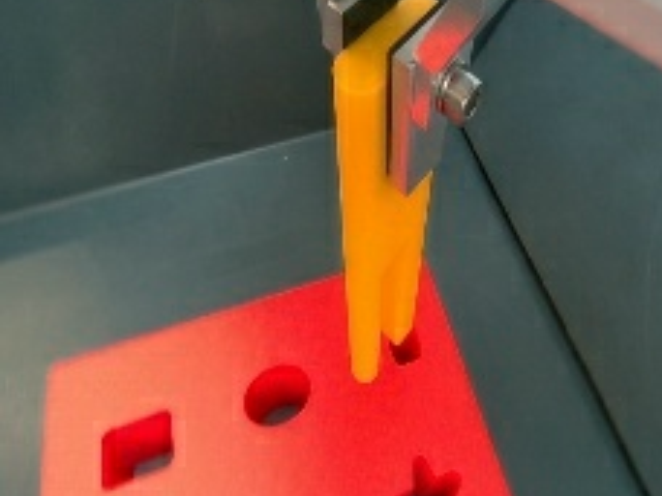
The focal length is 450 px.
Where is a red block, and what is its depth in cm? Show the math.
Location: (178, 471)
Opposite edges: (45, 439), (489, 439)
Size in the image = 489 - 45 = 444 px
Actual size ≈ 23.7 cm
Distance = focal length × actual size / size in the image = 450 × 23.7 / 444 = 24.0 cm
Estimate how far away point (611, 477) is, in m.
0.297
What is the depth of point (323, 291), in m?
0.287
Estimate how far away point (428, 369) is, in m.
0.269
